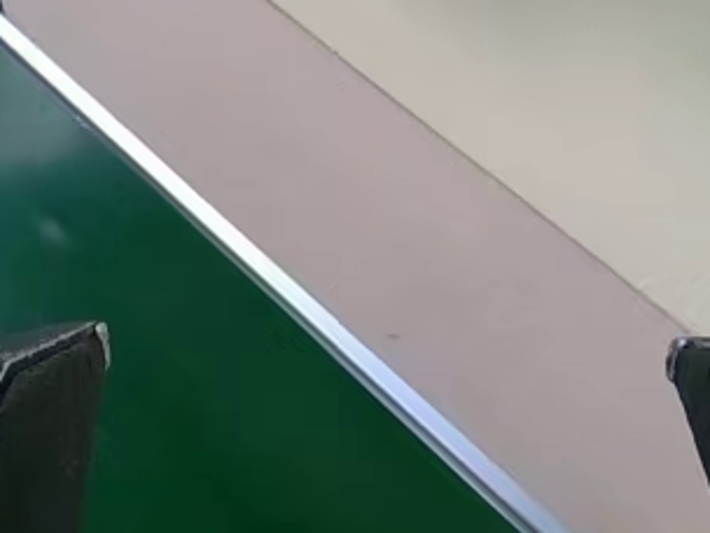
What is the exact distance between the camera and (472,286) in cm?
30.7

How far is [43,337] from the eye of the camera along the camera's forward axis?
8.9 cm

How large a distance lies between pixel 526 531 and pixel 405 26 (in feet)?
0.799

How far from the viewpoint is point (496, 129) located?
35.0cm

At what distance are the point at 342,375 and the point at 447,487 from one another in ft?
0.105

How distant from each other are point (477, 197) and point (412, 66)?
0.066 m

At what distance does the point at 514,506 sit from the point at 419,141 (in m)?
0.184

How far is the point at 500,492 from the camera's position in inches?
7.28

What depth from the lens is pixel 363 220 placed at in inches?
12.48

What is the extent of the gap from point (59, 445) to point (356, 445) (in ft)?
0.353

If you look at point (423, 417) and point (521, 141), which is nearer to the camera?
point (423, 417)

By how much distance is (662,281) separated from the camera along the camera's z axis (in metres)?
0.319

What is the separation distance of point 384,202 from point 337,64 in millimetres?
68

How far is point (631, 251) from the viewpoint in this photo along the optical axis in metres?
0.325

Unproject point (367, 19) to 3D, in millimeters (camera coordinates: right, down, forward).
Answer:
(5, -98, 374)

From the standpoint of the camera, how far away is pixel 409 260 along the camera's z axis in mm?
309

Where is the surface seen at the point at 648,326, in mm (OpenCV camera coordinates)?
(96, 20, 307)

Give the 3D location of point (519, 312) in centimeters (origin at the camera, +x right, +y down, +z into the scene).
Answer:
(5.4, 1.5, 30.4)

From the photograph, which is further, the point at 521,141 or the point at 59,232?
the point at 521,141

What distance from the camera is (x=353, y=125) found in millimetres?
341
